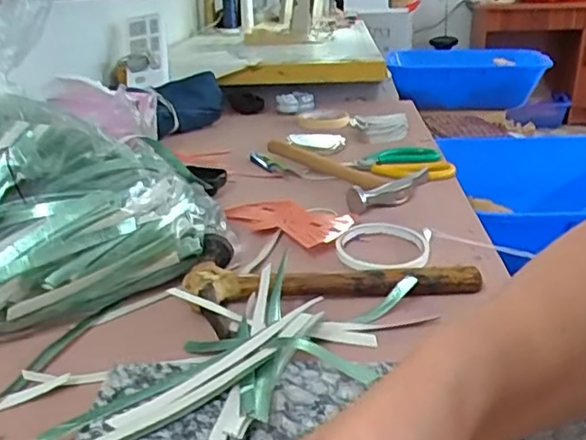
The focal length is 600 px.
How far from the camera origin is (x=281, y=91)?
115.4 cm

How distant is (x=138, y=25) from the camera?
1.159m

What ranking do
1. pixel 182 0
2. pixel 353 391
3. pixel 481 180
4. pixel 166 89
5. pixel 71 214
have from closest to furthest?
pixel 353 391
pixel 71 214
pixel 166 89
pixel 481 180
pixel 182 0

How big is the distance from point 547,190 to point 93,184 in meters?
1.326

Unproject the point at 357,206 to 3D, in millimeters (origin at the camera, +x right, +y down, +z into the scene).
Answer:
(72, -15, 662)

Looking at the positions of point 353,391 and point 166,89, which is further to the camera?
point 166,89

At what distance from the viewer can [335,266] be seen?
57.9 cm

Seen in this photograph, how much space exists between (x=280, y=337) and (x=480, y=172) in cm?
116.2

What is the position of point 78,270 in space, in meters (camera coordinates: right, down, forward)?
(-0.160, 0.038, 0.444)

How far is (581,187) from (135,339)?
1.341 metres

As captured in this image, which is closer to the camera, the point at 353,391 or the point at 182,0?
the point at 353,391

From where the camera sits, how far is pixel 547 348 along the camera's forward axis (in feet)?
0.851

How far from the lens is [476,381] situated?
0.736 feet

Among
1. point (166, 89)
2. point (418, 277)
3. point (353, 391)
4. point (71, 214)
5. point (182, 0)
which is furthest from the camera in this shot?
point (182, 0)

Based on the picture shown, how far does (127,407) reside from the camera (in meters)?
0.346

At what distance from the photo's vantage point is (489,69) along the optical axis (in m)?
2.121

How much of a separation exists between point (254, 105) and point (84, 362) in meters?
0.870

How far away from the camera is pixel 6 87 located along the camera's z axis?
0.523 meters

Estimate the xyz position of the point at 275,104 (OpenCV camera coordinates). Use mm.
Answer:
(-34, -223, 1151)

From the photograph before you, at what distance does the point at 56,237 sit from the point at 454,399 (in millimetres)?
320

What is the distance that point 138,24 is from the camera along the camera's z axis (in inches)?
45.65

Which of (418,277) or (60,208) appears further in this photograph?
(418,277)

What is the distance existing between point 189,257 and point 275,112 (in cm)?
68.2
